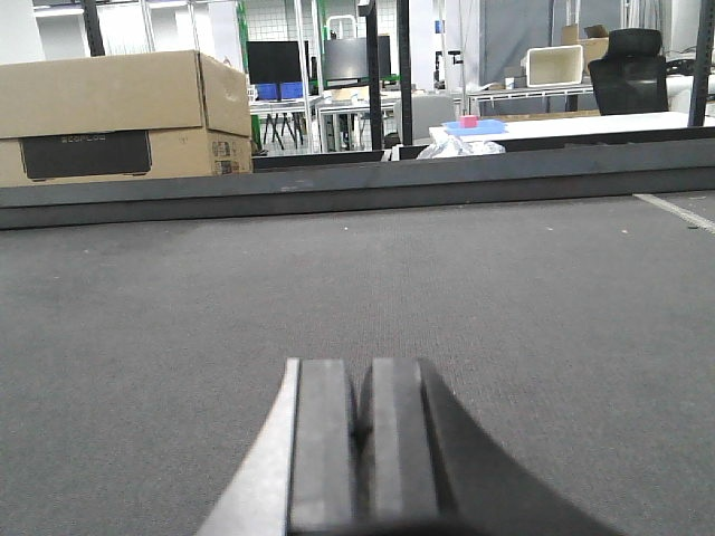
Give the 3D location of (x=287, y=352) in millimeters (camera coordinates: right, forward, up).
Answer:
(-61, 494, -91)

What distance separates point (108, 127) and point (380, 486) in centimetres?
102.5

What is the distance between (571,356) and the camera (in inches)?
17.88

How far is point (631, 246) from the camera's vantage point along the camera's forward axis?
0.687 metres

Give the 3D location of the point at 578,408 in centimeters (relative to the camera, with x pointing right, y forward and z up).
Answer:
(15.5, 38.9, -11.0)

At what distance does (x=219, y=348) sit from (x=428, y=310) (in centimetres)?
20.4

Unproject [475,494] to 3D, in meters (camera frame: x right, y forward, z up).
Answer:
(0.016, 0.073, -0.032)

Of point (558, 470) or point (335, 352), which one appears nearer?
point (558, 470)

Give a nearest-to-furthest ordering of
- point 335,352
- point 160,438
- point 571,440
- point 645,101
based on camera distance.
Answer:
point 571,440
point 160,438
point 335,352
point 645,101

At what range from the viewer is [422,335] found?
0.502 meters

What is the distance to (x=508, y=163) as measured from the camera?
2.987 ft

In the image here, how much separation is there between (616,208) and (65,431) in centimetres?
77.8

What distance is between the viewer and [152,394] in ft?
1.460

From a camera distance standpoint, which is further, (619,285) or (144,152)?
(144,152)

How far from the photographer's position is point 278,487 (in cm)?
8.1

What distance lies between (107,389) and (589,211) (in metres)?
0.697

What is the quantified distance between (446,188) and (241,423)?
24.84 inches

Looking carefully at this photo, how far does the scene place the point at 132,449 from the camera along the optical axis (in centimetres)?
38.0

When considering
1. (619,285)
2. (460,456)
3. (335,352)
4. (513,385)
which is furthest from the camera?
(619,285)

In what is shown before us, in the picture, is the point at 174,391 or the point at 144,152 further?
the point at 144,152

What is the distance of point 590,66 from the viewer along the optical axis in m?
2.651

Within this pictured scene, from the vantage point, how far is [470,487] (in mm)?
74

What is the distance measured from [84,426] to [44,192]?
2.344 feet
